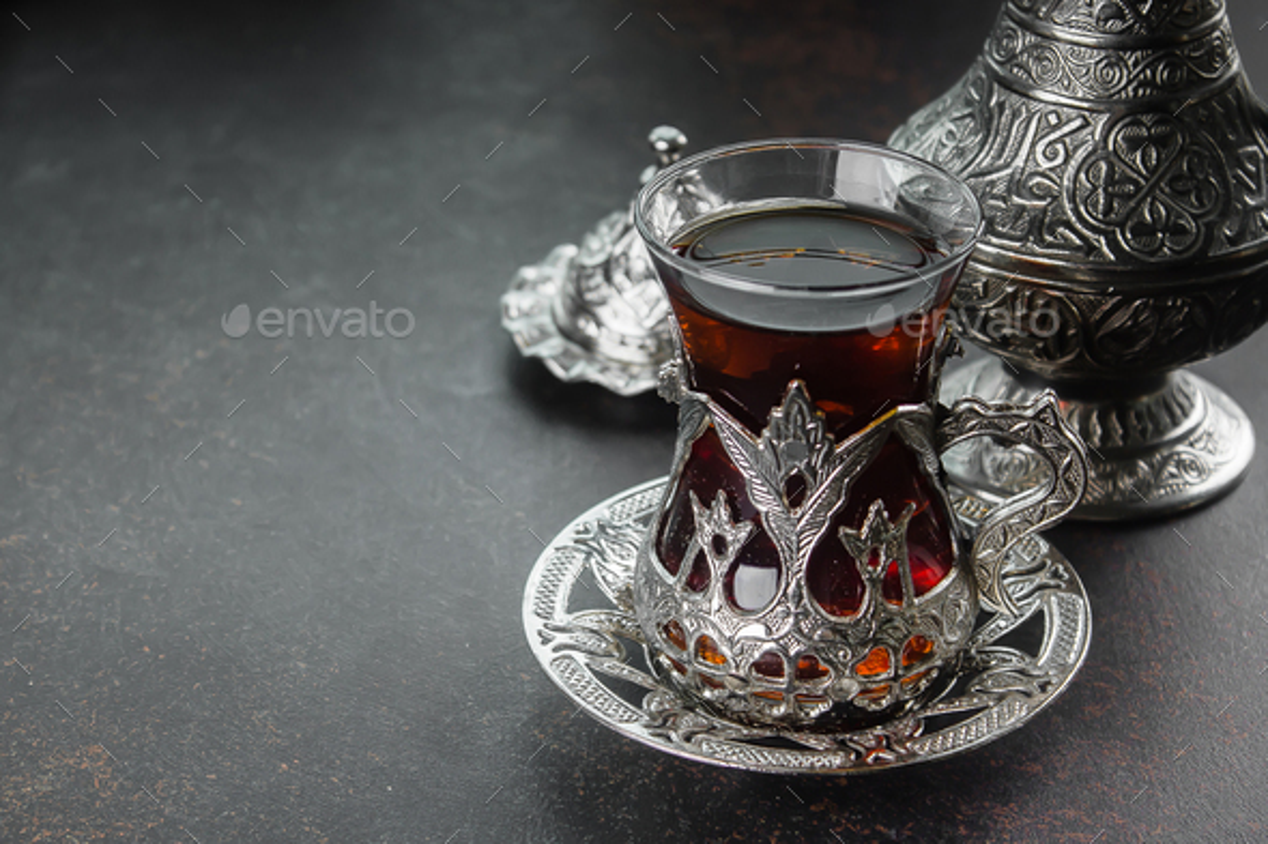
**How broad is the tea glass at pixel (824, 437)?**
7.2 cm.

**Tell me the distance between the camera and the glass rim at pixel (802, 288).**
35.6 cm.

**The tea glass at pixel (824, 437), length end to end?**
10.6 cm.

